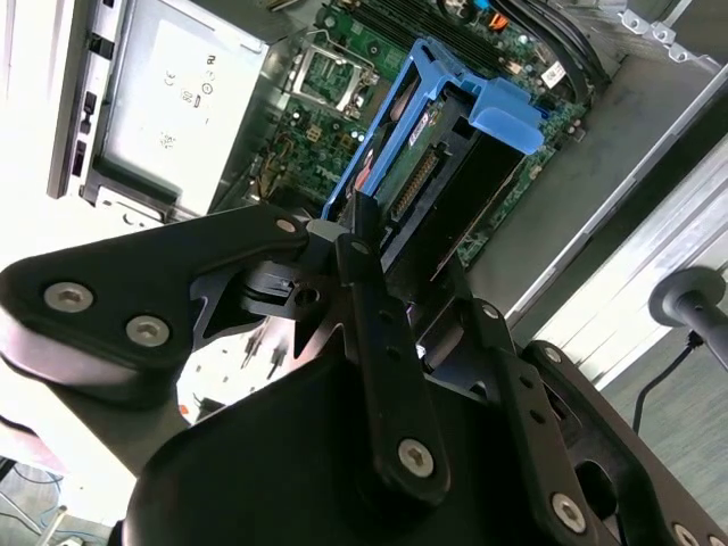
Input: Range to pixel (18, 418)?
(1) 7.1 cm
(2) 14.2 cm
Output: (1)
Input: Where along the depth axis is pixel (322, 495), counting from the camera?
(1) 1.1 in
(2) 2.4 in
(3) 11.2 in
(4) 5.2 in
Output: (2)
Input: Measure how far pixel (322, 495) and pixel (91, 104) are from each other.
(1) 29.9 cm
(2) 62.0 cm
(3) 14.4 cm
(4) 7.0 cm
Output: (1)
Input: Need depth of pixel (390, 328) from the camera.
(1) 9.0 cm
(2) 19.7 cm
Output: (1)
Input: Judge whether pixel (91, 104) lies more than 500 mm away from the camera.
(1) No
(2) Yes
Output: (1)
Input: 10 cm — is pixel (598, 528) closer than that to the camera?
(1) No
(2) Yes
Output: (2)
